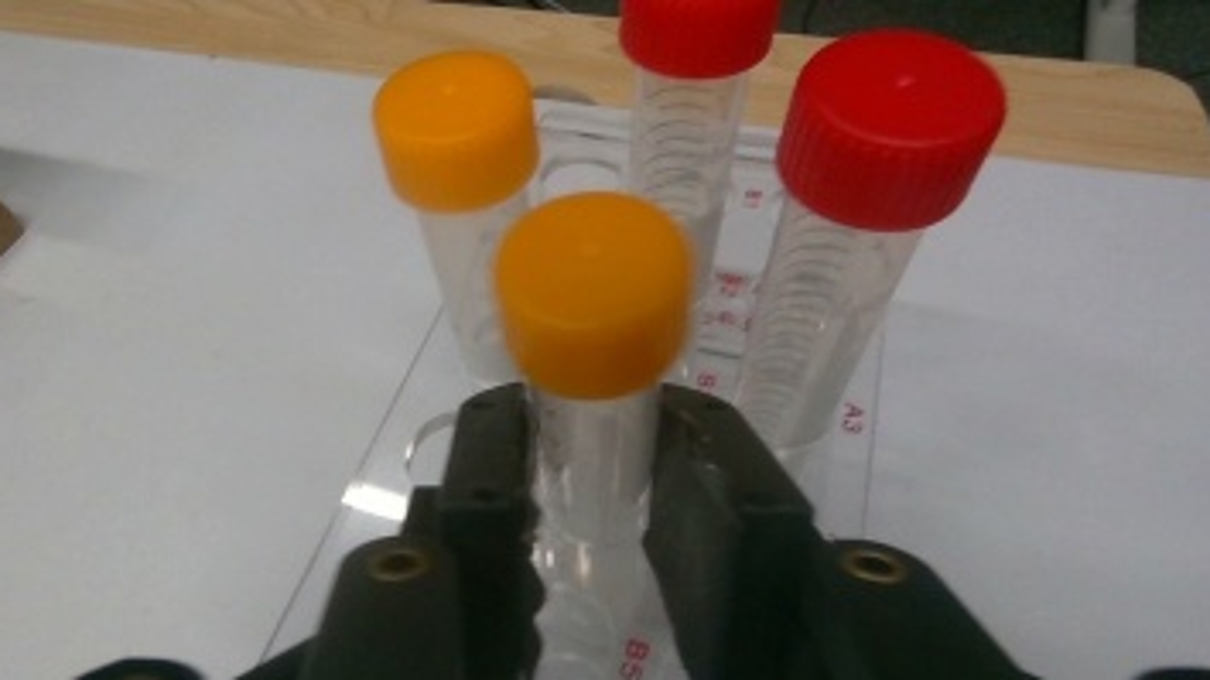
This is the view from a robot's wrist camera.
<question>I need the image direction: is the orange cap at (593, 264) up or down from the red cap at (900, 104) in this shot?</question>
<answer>down</answer>
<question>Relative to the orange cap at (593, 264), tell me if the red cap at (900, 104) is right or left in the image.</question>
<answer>right</answer>
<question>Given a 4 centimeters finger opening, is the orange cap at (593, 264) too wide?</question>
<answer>no</answer>
